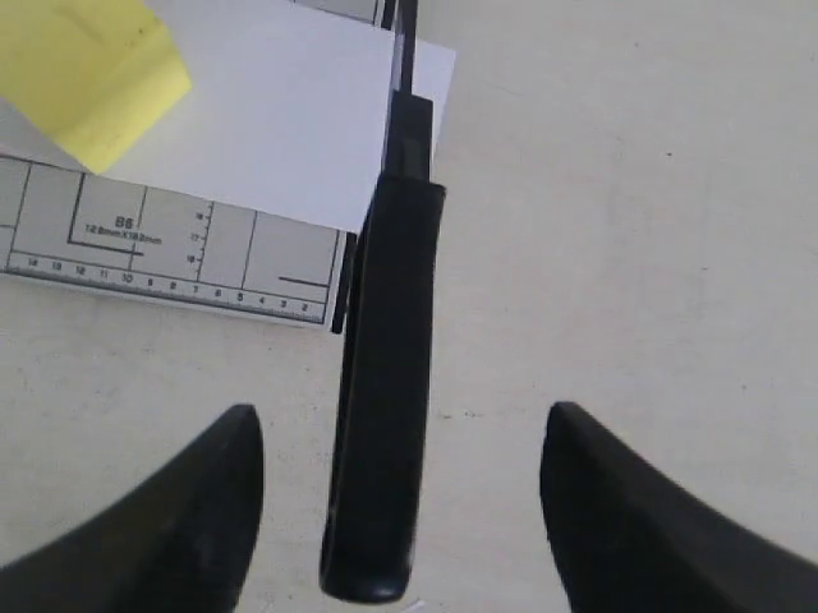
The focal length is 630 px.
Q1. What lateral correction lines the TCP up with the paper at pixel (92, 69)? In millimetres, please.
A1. left by 112 millimetres

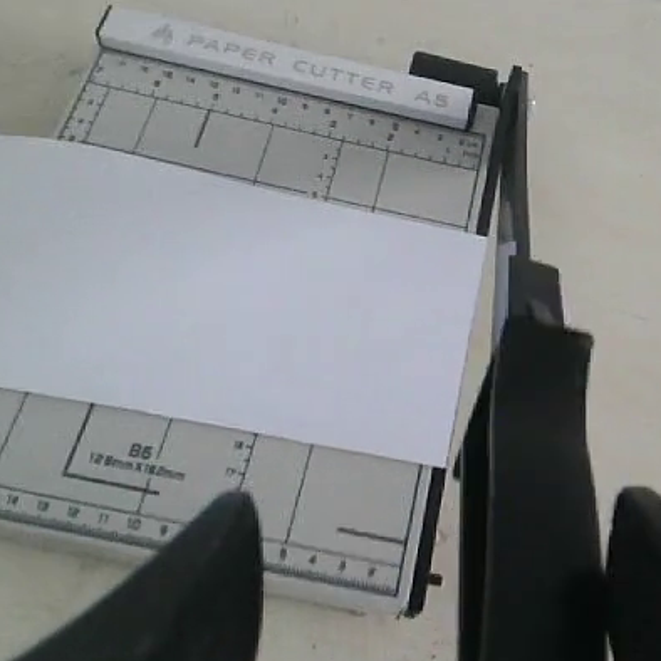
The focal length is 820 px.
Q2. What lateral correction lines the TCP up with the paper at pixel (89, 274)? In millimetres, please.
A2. left by 130 millimetres

